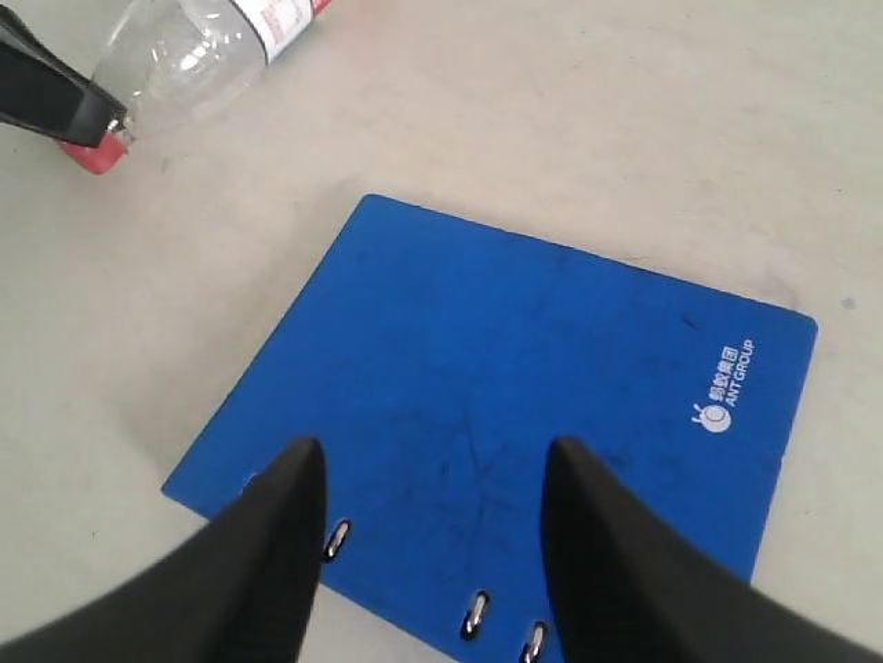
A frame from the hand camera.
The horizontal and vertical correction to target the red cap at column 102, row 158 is 17.7 cm to the left and 1.5 cm up.
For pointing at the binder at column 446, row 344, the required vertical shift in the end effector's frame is down.
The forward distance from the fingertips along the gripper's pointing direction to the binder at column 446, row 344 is 14.0 cm.
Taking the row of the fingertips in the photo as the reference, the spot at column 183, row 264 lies above it.
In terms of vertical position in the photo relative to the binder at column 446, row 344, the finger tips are further down.
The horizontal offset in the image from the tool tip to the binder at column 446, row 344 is 0.5 cm to the right.
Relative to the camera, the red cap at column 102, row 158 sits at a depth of 37.0 cm.
